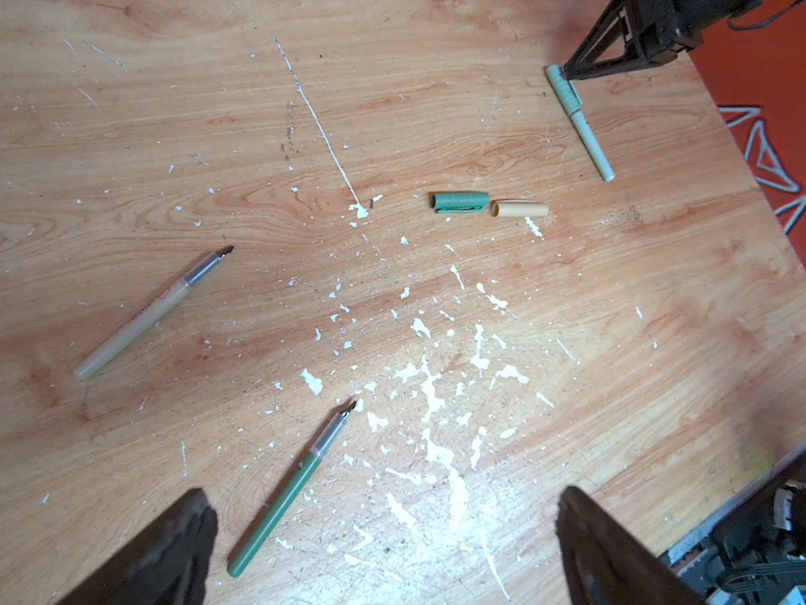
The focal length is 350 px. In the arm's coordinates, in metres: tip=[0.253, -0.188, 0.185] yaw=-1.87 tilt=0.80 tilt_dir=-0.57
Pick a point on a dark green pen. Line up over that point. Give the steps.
Dark green pen: at (288, 492)
Where the gripper would land: (315, 453)
Error right in the picture ≈ -0.016 m
Error up in the picture ≈ -0.022 m
Picture right, in the arm's axes = (cos(yaw), sin(yaw)) = (cos(-1.87), sin(-1.87)) = (-0.295, -0.956)
Picture up, in the arm's axes = (-sin(yaw), cos(yaw)) = (0.956, -0.295)
Move = error right × picture right + error up × picture up = -0.016 × (-0.295, -0.956) + (-0.022) × (0.956, -0.295) = (-0.016, 0.022) m
New position = tip + move = (0.253, -0.188) + (-0.016, 0.022) = (0.237, -0.166) m
Length of the move = √((-0.016)² + 0.022²) = 0.027 m
Lined up before moving (within 0.02 m)? 0.027 ≥ 0.02, so no
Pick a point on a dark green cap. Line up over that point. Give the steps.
Dark green cap: at (460, 200)
Where the gripper would land: (315, 453)
Error right in the picture ≈ 0.122 m
Error up in the picture ≈ 0.200 m
Picture right, in the arm's axes = (cos(yaw), sin(yaw)) = (cos(-1.87), sin(-1.87)) = (-0.295, -0.956)
Picture up, in the arm's axes = (-sin(yaw), cos(yaw)) = (0.956, -0.295)
Move = error right × picture right + error up × picture up = 0.122 × (-0.295, -0.956) + 0.200 × (0.956, -0.295) = (0.155, -0.176) m
New position = tip + move = (0.253, -0.188) + (0.155, -0.176) = (0.408, -0.364) m
Length of the move = √(0.155² + (-0.176)²) = 0.235 m
Lined up before moving (within 0.02 m)? 0.235 ≥ 0.02, so no
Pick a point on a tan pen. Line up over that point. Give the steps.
Tan pen: at (151, 315)
Where the gripper would land: (315, 453)
Error right in the picture ≈ -0.114 m
Error up in the picture ≈ 0.084 m
Picture right, in the arm's axes = (cos(yaw), sin(yaw)) = (cos(-1.87), sin(-1.87)) = (-0.295, -0.956)
Picture up, in the arm's axes = (-sin(yaw), cos(yaw)) = (0.956, -0.295)
Move = error right × picture right + error up × picture up = -0.114 × (-0.295, -0.956) + 0.084 × (0.956, -0.295) = (0.114, 0.084) m
New position = tip + move = (0.253, -0.188) + (0.114, 0.084) = (0.367, -0.104) m
Length of the move = √(0.114² + 0.084²) = 0.142 m
Lined up before moving (within 0.02 m)? 0.142 ≥ 0.02, so no
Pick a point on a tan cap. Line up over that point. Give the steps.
Tan cap: at (520, 209)
Where the gripper would land: (315, 453)
Error right in the picture ≈ 0.186 m
Error up in the picture ≈ 0.202 m
Picture right, in the arm's axes = (cos(yaw), sin(yaw)) = (cos(-1.87), sin(-1.87)) = (-0.295, -0.956)
Picture up, in the arm's axes = (-sin(yaw), cos(yaw)) = (0.956, -0.295)
Move = error right × picture right + error up × picture up = 0.186 × (-0.295, -0.956) + 0.202 × (0.956, -0.295) = (0.138, -0.237) m
New position = tip + move = (0.253, -0.188) + (0.138, -0.237) = (0.391, -0.425) m
Length of the move = √(0.138² + (-0.237)²) = 0.274 m
Lined up before moving (within 0.02 m)? 0.274 ≥ 0.02, so no
